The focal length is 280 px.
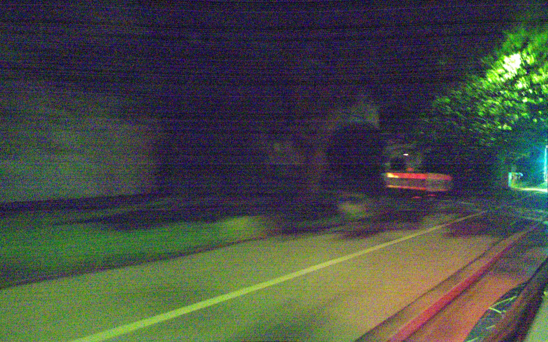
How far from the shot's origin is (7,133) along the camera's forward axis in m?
9.45

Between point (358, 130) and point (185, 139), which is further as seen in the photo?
point (358, 130)

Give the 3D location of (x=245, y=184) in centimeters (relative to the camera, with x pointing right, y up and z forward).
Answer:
(-104, -70, 1201)

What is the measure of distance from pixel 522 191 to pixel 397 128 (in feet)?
26.4

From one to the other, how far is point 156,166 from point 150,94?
6.69m

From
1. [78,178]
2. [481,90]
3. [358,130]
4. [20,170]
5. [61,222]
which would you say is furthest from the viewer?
[358,130]

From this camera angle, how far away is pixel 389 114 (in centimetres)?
1692

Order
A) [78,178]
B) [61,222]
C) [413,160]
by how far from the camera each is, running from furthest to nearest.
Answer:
[413,160], [78,178], [61,222]

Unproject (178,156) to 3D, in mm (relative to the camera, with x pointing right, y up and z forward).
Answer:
(-3409, 422, 10530)

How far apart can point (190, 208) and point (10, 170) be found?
6.38 meters

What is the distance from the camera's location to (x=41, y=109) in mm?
10043

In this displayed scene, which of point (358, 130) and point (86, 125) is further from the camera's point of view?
point (358, 130)

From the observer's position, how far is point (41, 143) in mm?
10071

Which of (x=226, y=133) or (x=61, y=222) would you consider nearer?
(x=61, y=222)

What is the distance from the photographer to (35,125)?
9946 mm

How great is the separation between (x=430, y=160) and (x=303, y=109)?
11.3 meters

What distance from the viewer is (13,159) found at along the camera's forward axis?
9.58 m

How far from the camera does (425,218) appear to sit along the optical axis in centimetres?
757

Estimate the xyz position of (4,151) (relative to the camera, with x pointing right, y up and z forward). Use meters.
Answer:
(-8.82, 0.51, 9.40)

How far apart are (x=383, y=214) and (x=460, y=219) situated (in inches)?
78.5

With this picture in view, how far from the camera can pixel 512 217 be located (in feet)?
27.2

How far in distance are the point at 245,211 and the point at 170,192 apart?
5.69 meters

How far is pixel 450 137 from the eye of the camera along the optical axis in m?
16.1
